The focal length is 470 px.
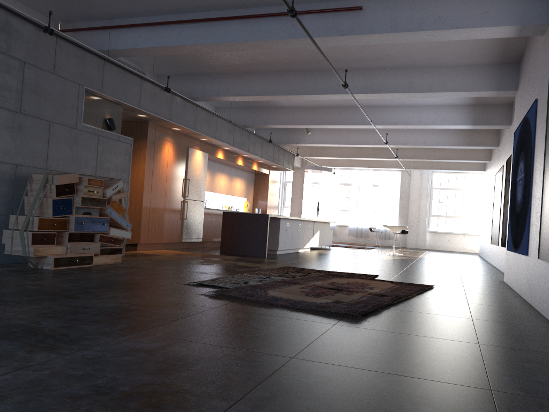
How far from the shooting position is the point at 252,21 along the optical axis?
710 cm

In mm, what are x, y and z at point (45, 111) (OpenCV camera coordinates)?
(-3568, -1502, 6790)

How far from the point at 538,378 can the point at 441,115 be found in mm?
9887

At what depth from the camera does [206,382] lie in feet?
7.59

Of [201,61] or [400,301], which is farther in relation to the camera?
[201,61]

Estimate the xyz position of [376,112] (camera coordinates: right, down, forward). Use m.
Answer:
(2.11, -2.69, 12.27)

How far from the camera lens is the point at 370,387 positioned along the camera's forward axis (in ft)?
7.91

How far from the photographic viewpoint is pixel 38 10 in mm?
7744

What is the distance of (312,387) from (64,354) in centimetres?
137

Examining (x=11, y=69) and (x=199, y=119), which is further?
(x=199, y=119)

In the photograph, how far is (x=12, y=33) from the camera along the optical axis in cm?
621

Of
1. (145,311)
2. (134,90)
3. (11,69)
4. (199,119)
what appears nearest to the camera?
(145,311)

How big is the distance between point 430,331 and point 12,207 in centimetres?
561

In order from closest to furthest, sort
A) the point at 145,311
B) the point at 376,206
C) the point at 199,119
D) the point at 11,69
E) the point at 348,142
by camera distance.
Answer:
the point at 145,311
the point at 11,69
the point at 199,119
the point at 348,142
the point at 376,206

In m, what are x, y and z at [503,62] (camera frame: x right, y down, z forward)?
(3.78, -2.79, 8.61)

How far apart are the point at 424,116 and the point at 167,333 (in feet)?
33.3

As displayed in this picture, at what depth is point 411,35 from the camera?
21.2ft

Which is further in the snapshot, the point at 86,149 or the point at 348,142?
the point at 348,142

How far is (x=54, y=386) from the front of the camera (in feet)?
6.97

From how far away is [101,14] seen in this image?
772 cm

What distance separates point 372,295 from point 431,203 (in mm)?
18508

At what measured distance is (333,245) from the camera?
18.7 metres

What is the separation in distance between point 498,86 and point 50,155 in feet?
25.1
